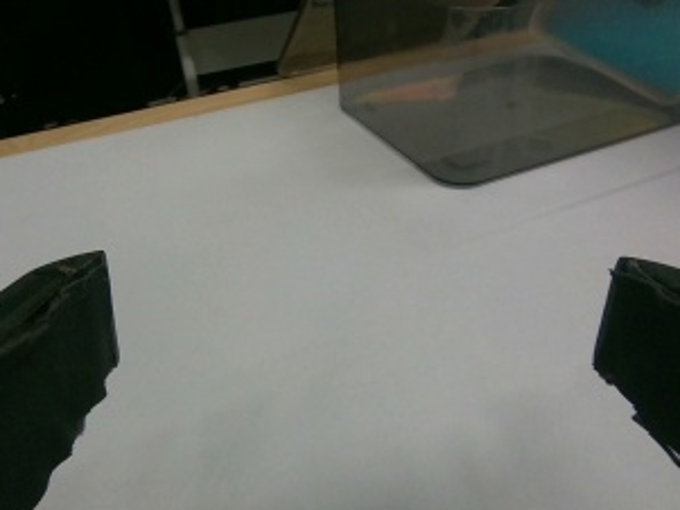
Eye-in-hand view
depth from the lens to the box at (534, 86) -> about 27.4cm
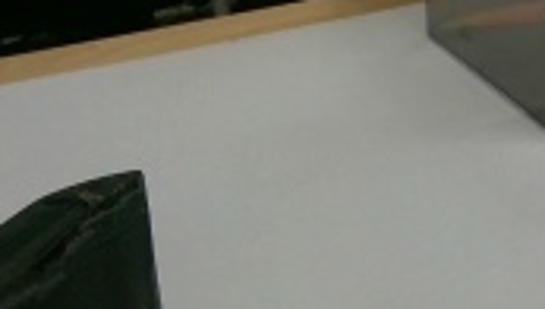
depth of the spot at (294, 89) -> about 37.9cm
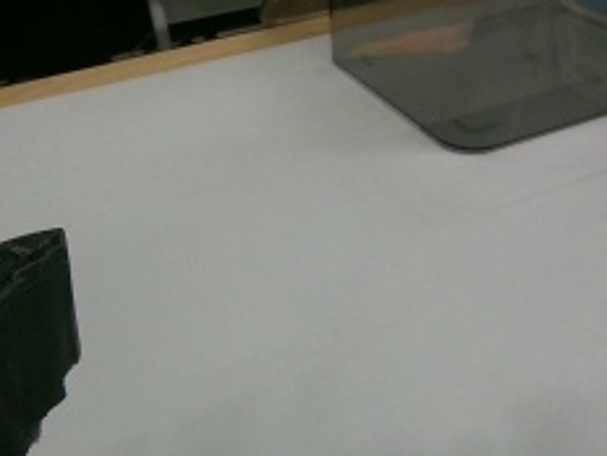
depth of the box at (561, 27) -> about 26.6cm
